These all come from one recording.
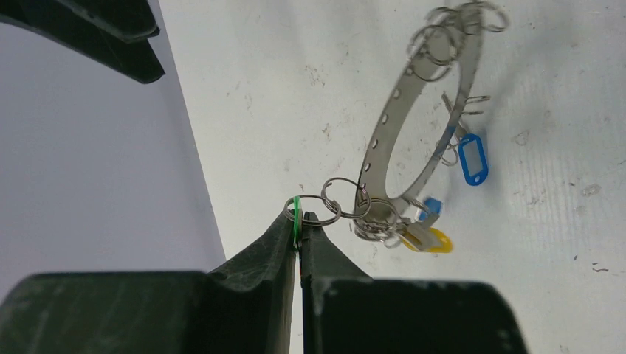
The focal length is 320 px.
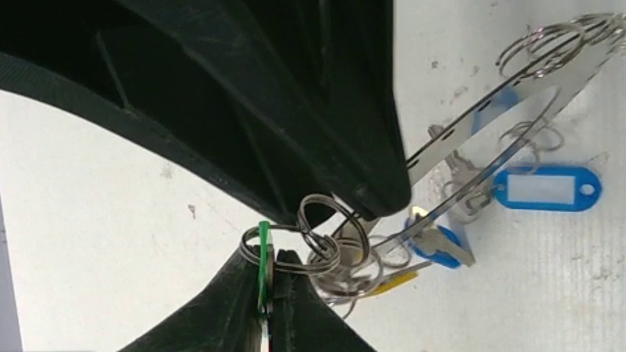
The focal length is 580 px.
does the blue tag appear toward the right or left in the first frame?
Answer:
right
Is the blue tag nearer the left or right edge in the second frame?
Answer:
right
